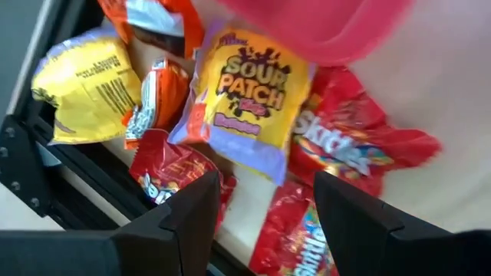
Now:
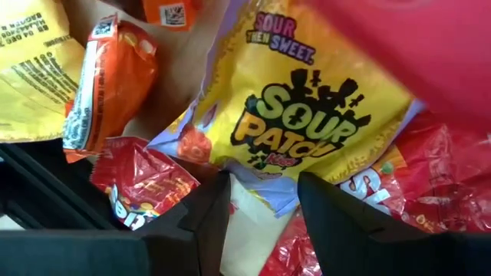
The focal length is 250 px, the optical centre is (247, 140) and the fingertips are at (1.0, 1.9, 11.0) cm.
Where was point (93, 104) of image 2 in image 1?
[156, 106]
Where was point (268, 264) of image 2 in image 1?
[265, 228]
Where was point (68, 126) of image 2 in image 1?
[140, 121]
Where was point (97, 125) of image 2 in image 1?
[157, 119]
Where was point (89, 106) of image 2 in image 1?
[153, 107]
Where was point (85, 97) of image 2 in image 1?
[151, 102]
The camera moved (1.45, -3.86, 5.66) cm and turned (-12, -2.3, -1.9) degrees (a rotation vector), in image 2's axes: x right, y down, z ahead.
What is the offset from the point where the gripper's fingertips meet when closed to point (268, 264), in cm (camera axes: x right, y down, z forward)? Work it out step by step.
In image 1: (265, 228)
Lens distortion: small
Corrected for the turn = (265, 228) rotated by (12, 2.3, 1.9) degrees = (272, 173)
Shift in y = 173 - 264 = -91 px
Pixels from centre = 173 - 140 = 33 px
Depth = (focal length × move down - pixels from centre × move ahead) / shift = (250 × (-3.86) - 33 × 5.66) / (-91) = (-965 - 186.78) / (-91) = -1151.78 / (-91) = 12.7 cm
Right of the camera = (x - centre x) × depth / focal length = (268 - 247) × 12.7 / 250 = 1.1 cm
Down from the camera = (y - centre y) × depth / focal length = (264 - 140) × 12.7 / 250 = 6.3 cm
From the fingertips = (right, down, depth) - fingertips = (1.1, 6.3, 12.7) - (1.0, 1.9, 11.0) = (0.1, 4.4, 1.7) cm
Between the fingers? no
